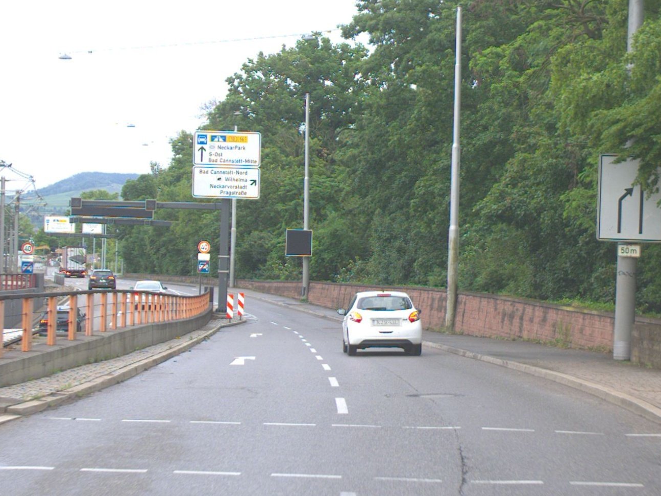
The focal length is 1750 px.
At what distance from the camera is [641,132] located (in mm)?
29662

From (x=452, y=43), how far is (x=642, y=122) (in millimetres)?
47759

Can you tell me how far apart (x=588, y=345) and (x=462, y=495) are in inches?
1200

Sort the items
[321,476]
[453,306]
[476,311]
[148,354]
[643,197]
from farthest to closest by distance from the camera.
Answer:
[453,306], [476,311], [148,354], [643,197], [321,476]

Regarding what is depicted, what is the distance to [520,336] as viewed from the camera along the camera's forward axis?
174 feet

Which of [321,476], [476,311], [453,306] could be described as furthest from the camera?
[453,306]

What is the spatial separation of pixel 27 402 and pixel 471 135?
55.9 metres

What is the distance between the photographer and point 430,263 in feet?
253

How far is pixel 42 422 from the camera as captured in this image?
17702 mm

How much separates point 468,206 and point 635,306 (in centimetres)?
2994

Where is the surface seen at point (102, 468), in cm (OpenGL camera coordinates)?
(-174, -167, -1332)

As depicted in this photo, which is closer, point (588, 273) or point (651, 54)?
point (651, 54)

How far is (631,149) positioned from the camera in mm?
29422

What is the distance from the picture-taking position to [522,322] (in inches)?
2395

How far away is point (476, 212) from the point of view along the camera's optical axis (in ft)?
236

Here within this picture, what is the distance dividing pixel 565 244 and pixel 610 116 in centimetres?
1637

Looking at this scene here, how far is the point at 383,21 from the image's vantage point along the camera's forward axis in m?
78.7

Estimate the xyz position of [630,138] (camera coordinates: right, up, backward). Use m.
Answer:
(5.05, 1.83, -29.60)

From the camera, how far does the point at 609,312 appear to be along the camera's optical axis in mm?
44927

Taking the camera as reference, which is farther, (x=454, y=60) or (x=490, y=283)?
(x=454, y=60)

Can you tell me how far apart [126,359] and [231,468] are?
16.6m

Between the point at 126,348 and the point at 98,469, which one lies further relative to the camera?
the point at 126,348

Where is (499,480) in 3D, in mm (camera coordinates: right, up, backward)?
(1299, -1772, -13435)
